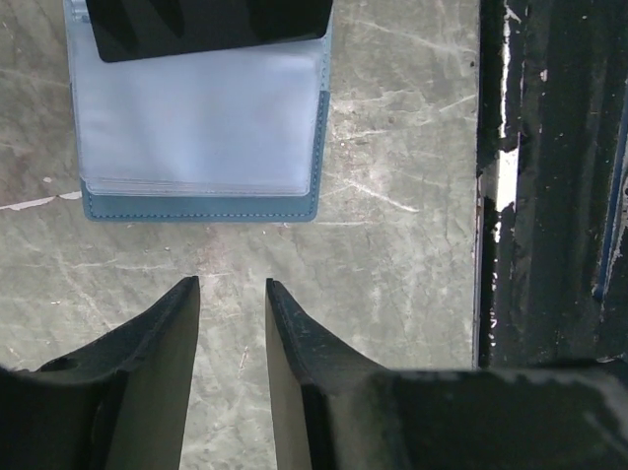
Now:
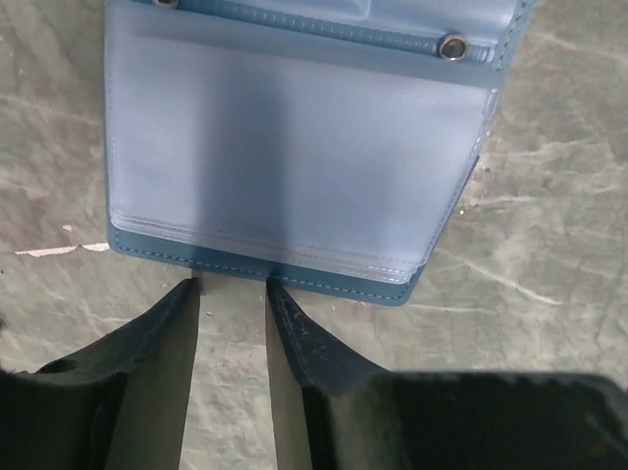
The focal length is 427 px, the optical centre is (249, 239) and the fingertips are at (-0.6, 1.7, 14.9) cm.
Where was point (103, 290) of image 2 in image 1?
[75, 236]
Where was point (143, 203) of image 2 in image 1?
[108, 166]
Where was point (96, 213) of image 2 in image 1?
[73, 165]
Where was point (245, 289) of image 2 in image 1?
[195, 222]
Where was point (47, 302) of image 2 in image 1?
[23, 254]
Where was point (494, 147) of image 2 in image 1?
[354, 96]
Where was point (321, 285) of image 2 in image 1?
[252, 214]
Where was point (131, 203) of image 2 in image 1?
[98, 166]
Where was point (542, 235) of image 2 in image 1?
[396, 158]
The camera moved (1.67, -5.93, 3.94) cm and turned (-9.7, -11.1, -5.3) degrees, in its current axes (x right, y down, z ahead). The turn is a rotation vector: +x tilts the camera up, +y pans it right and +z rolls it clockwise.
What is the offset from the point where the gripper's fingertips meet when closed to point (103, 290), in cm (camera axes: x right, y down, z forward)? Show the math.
Match in image 1: (75, 236)
Lens distortion: small
Corrected for the turn = (75, 236) rotated by (9.7, 11.1, 5.3) degrees = (168, 153)
Parallax in y = 153 - 290 = -137 px
Pixels from centre = 153 - 239 = -86 px
Depth = (focal length * move down - pixels from centre * move ahead) / parallax = (427 * (-5.93) - (-86) * 3.94) / (-137) = (-2532.11 - (-338.84)) / (-137) = -2193.27 / (-137) = 16.0 cm
Right of the camera = (x - centre x) * depth / focal length = (103 - 249) * 16.0 / 427 = -5.5 cm
Down from the camera = (y - centre y) * depth / focal length = (290 - 239) * 16.0 / 427 = 1.9 cm
Offset = (right, down, depth) - fingertips = (-5.5, 1.9, 16.0) - (-0.6, 1.7, 14.9) = (-4.9, 0.2, 1.1) cm
Would closing now pinch that exact spot? maybe
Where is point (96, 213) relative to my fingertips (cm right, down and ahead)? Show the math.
Match in image 1: (73, 165)
Lens distortion: small
Corrected for the turn = (73, 165) rotated by (9.7, 11.1, 5.3) degrees = (169, 82)
Parallax in y = 82 - 213 = -131 px
Pixels from centre = 82 - 239 = -157 px
Depth = (focal length * move down - pixels from centre * move ahead) / parallax = (427 * (-5.93) - (-157) * 3.94) / (-131) = (-2532.11 - (-618.58)) / (-131) = -1913.53 / (-131) = 14.6 cm
Right of the camera = (x - centre x) * depth / focal length = (96 - 249) * 14.6 / 427 = -5.2 cm
Down from the camera = (y - centre y) * depth / focal length = (213 - 239) * 14.6 / 427 = -0.9 cm
Offset = (right, down, depth) - fingertips = (-5.2, -0.9, 14.6) - (-0.6, 1.7, 14.9) = (-4.6, -2.6, -0.3) cm
Would closing now pinch that exact spot? no
